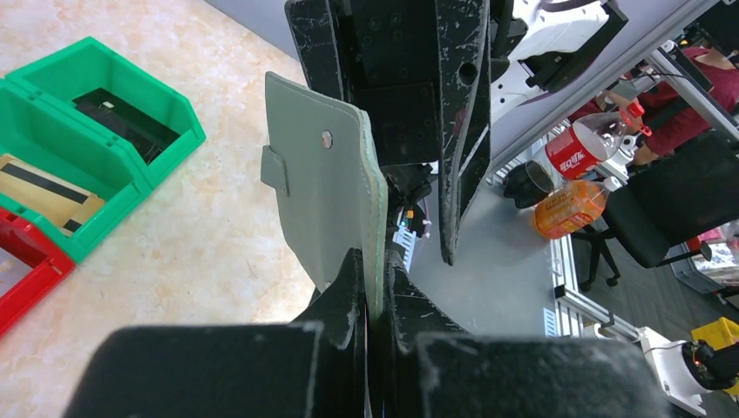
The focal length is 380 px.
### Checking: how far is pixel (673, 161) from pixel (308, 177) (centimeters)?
Straight line: 292.4 centimeters.

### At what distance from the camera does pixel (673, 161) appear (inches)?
Looks like 92.5 inches.

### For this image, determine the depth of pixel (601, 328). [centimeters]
Pixel (601, 328) sits about 85.7 centimeters away.

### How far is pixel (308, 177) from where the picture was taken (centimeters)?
15.4 centimeters from the camera.

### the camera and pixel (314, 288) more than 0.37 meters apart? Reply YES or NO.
YES.

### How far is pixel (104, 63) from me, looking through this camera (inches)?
That's 19.6 inches.

